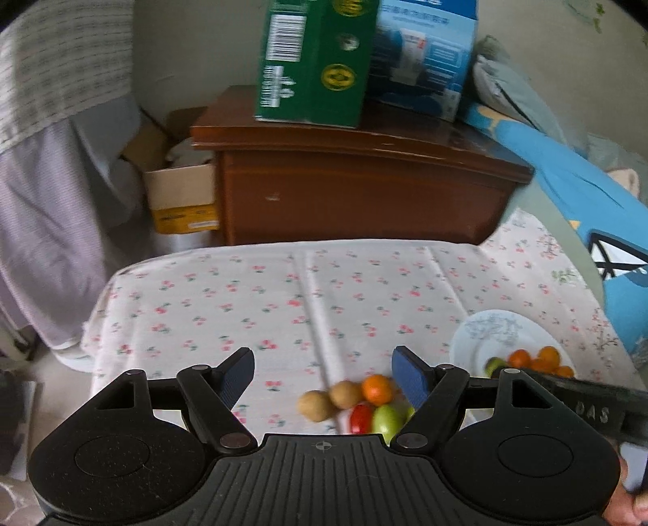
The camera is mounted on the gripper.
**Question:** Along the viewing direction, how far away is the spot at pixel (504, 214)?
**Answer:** Around 46.5 cm.

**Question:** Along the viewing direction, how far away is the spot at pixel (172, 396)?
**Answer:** Around 8.3 cm.

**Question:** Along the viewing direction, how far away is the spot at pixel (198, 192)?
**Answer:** Around 47.3 cm.

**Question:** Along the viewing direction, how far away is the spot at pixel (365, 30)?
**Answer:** Around 23.3 cm.

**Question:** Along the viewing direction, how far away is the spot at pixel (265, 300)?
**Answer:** Around 34.3 cm.

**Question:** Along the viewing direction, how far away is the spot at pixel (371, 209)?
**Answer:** Around 41.4 cm.

